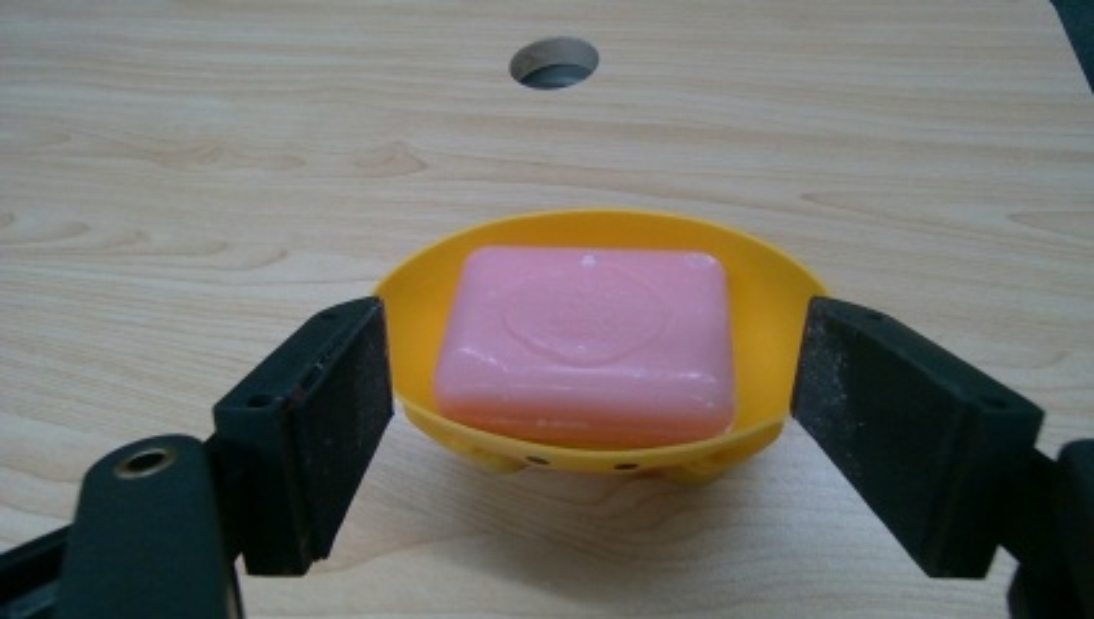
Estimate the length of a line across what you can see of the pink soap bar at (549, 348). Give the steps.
Actual size ≈ 7.4 cm
Edges: (445, 348), (731, 348)
Size in pixels = 731 - 445 = 286 px
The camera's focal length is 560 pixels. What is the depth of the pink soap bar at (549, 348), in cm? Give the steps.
Depth = focal length * actual size / size in pixels = 560 * 7.4 / 286 = 14.5 cm
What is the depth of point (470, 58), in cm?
32.1
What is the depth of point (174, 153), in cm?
30.5
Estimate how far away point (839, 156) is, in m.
0.24
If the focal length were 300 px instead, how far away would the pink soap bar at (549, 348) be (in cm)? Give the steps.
Depth = focal length * actual size / size in pixels = 300 * 7.4 / 286 = 7.8 cm
